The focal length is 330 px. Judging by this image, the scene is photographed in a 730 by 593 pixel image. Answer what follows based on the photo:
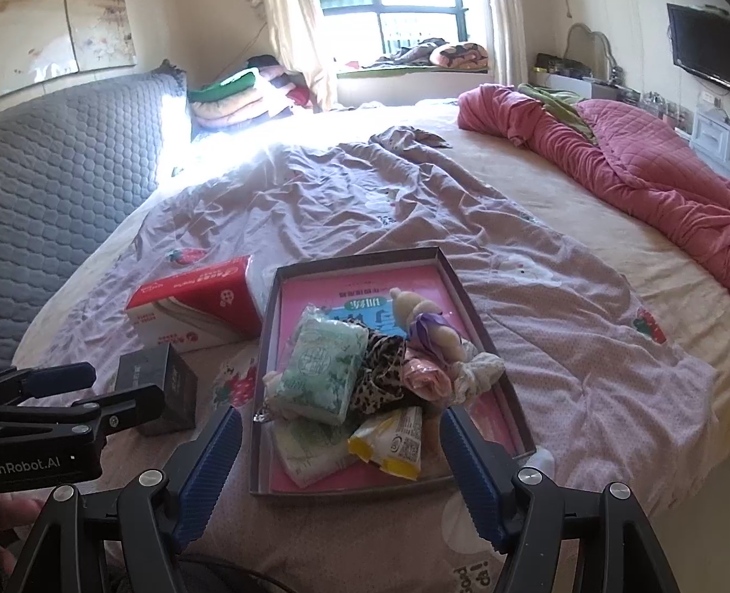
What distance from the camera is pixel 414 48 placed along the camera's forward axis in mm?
2541

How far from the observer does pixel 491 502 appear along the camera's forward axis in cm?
7.0

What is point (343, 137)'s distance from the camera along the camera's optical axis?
3.640 feet

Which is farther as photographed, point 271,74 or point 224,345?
point 271,74

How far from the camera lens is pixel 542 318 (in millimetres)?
366

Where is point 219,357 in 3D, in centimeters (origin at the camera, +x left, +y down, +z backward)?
(18.1, 7.5, -38.1)

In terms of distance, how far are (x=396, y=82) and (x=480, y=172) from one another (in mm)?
2354

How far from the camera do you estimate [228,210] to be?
0.702 m

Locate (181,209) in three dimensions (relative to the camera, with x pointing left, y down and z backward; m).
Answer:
(0.450, -0.226, -0.721)

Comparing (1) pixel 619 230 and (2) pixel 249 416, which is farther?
(1) pixel 619 230

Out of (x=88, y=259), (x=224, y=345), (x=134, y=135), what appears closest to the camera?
(x=224, y=345)

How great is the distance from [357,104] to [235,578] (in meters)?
3.062

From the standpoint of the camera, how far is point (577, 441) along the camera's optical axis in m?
0.237

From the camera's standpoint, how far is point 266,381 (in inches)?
11.11

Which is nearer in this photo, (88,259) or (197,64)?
(88,259)

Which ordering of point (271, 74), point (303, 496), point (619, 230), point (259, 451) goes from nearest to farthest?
1. point (303, 496)
2. point (259, 451)
3. point (619, 230)
4. point (271, 74)

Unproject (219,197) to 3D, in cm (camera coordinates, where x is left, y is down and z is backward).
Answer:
(34.1, -24.1, -71.3)

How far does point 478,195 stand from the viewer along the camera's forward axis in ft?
2.075

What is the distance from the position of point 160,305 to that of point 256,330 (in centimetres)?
12.7

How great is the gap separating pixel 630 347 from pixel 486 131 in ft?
3.277

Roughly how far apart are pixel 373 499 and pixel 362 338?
5.11 inches

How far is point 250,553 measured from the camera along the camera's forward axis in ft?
0.673

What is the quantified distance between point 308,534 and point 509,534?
217 mm
